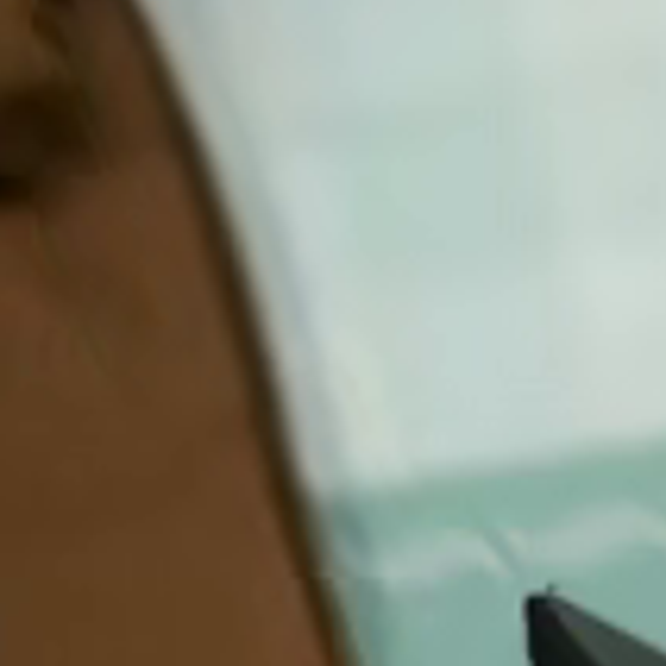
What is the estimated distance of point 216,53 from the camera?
30.3 cm

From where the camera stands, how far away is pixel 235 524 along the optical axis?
0.33 meters

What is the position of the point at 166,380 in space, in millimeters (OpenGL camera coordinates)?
(-38, -11, -324)

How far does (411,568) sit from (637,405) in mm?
63

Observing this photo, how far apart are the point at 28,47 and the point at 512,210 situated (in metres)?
0.11

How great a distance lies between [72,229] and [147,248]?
19 millimetres

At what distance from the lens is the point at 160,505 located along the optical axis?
13.04 inches

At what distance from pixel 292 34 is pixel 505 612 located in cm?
13.1

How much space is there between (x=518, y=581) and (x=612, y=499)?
0.03m

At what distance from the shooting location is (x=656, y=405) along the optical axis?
0.29 m

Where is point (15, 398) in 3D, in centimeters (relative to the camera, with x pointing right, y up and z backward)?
(-7.5, -1.6, -33.5)

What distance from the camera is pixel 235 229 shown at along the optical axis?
0.31m

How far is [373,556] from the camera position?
0.32 meters

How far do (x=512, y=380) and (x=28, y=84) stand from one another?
119 mm

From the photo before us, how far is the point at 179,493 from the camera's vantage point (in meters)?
0.33

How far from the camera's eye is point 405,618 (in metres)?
0.32

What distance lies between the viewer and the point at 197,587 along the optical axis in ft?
1.09

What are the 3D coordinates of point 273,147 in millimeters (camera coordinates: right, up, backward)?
(-13, 39, -304)
